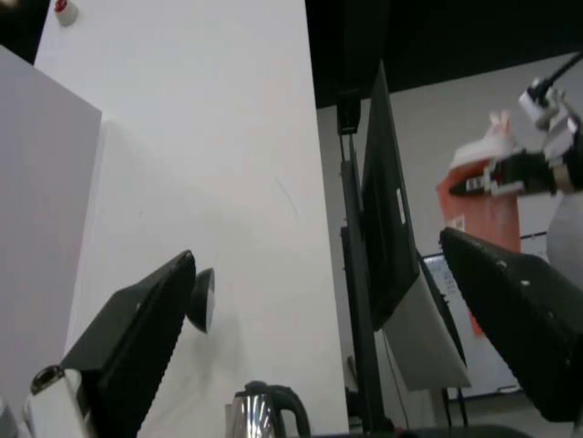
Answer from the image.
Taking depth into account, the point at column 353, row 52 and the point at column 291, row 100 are 2.2 meters apart.
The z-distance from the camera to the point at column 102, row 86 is 1.2 meters.
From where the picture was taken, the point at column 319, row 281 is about 0.9 meters away.
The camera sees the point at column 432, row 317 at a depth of 1.6 meters.
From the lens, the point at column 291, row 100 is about 1.0 meters away.
